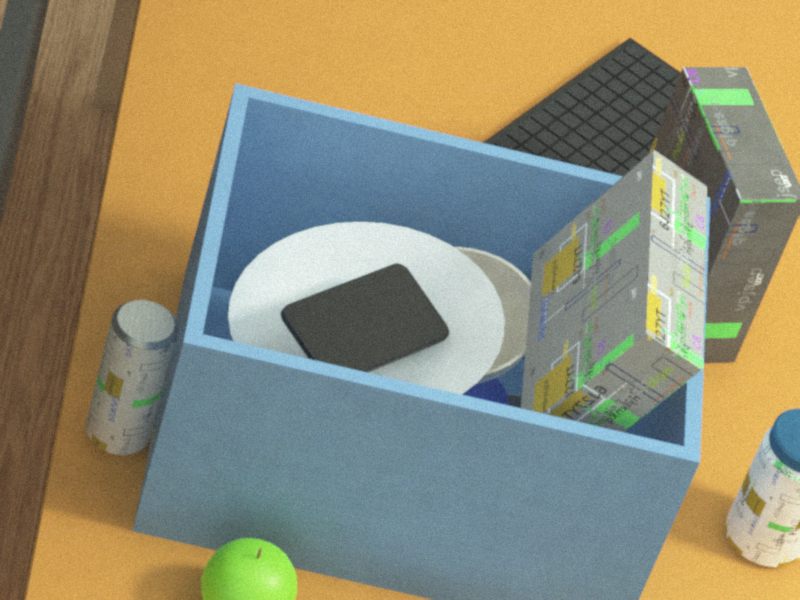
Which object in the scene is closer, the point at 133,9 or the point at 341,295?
the point at 341,295

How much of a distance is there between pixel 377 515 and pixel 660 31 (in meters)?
0.813

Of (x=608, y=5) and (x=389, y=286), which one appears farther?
(x=608, y=5)

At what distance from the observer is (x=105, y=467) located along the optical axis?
2.665 metres

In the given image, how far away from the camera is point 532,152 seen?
302.8 centimetres

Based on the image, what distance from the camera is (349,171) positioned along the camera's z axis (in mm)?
2726

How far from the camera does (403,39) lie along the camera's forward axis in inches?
122.94

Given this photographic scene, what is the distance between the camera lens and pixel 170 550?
2620 mm

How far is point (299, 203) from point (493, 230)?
0.162 metres

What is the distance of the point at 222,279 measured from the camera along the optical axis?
9.266ft

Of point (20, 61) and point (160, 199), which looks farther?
point (160, 199)

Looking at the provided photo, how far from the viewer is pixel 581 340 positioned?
2.557m

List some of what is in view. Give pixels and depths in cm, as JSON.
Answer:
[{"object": "box", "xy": [619, 301], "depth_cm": 253.8}, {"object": "phone", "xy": [366, 320], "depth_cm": 258.9}]

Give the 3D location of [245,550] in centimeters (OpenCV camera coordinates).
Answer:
(-11.8, 19.2, 254.9)

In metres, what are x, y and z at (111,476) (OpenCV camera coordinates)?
(-0.231, 0.141, 2.659)

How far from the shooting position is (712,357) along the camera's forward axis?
9.533ft

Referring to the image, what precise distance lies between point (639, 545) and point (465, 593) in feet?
0.499

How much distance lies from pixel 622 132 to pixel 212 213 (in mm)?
620
